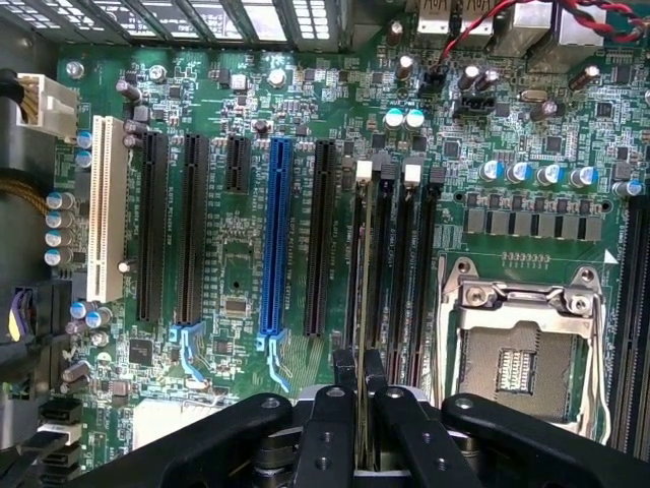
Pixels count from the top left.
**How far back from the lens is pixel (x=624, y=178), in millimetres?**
178

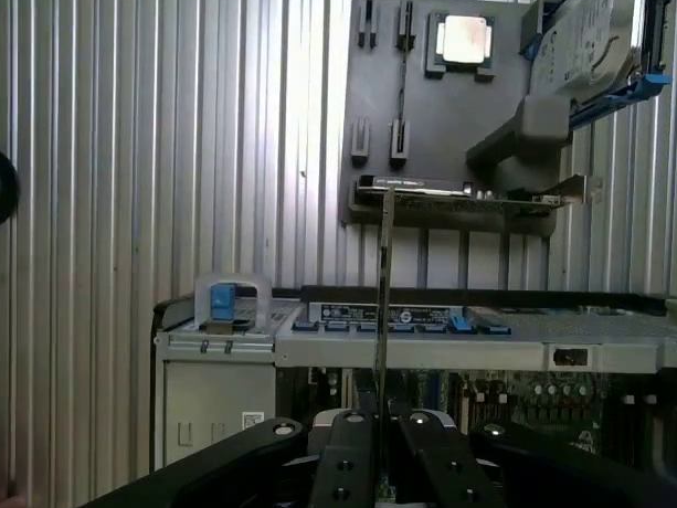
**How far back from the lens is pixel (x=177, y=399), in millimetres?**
256

